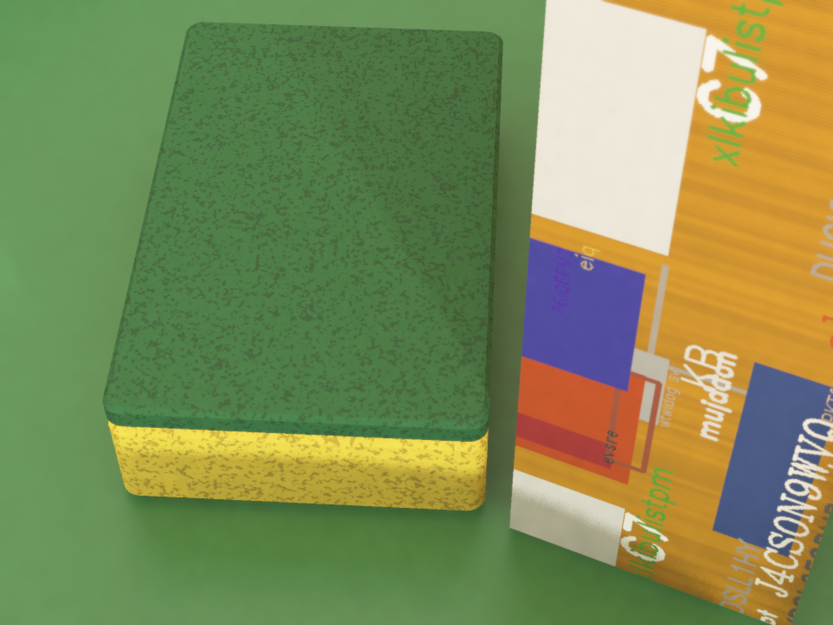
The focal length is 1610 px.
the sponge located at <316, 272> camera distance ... 33 cm
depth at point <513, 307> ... 36 cm
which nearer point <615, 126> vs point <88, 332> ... point <615, 126>
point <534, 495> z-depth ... 31 cm
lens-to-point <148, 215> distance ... 34 cm
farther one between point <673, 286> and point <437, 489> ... point <437, 489>
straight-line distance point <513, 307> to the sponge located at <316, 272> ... 5 cm
